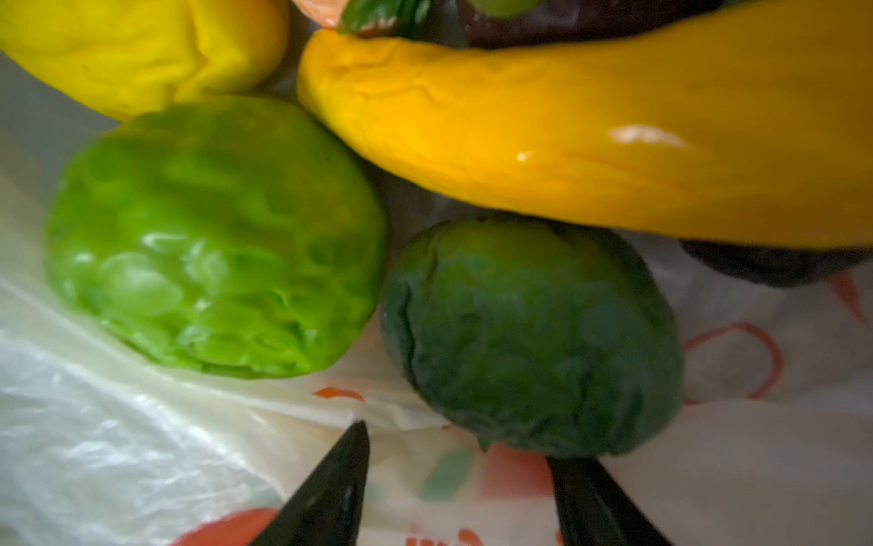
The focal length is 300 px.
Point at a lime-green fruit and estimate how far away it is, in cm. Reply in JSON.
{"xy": [216, 222], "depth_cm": 5.6}
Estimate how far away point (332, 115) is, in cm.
7.1
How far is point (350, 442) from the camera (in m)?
0.082
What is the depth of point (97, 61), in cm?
7.1
